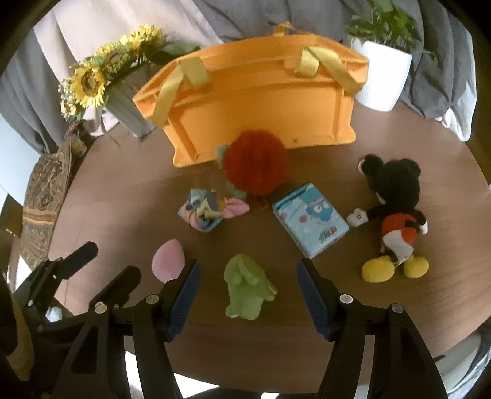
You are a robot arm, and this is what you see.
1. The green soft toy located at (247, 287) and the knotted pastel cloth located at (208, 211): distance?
Approximately 9.4 centimeters.
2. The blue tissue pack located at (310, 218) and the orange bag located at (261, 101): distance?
Approximately 14.5 centimeters.
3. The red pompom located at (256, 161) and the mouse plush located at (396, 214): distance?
Approximately 15.7 centimeters.
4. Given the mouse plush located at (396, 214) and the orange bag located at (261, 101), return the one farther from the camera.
The orange bag.
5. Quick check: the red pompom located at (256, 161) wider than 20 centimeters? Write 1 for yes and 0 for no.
0
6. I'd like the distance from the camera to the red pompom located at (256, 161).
Approximately 19.0 centimeters.
